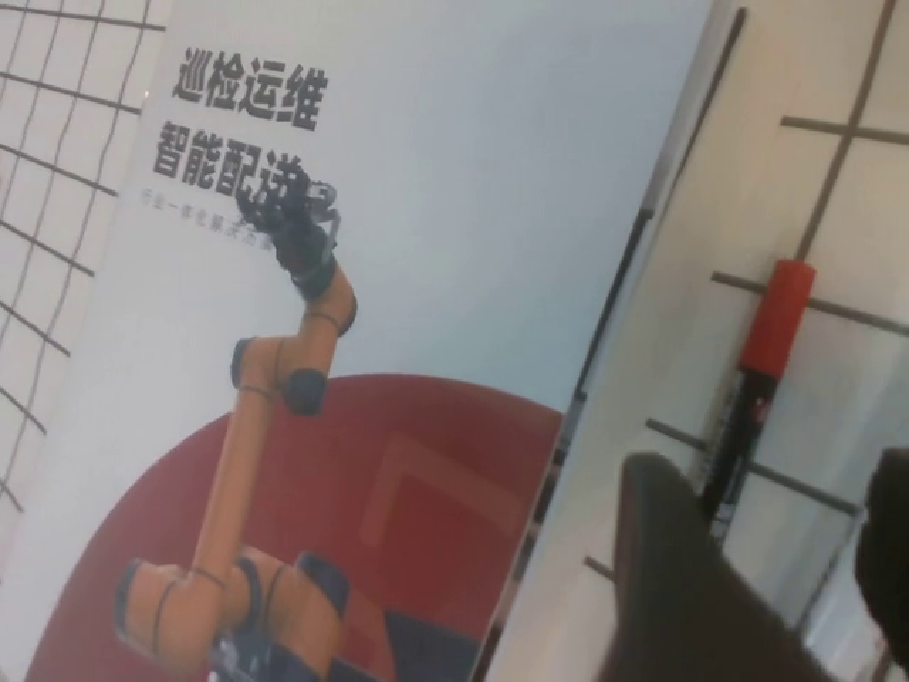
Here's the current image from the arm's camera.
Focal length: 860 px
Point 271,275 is 4.1 centimetres above the table.
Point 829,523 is 0.0 centimetres above the table.
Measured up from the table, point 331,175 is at 4.0 centimetres.
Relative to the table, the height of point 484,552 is 3.9 centimetres.
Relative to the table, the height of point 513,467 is 3.9 centimetres.
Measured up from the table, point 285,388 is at 4.1 centimetres.
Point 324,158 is 4.0 centimetres above the table.
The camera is 20.4 centimetres above the table.
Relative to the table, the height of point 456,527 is 3.9 centimetres.
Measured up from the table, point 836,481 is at 0.0 centimetres.
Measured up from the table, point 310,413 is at 4.0 centimetres.
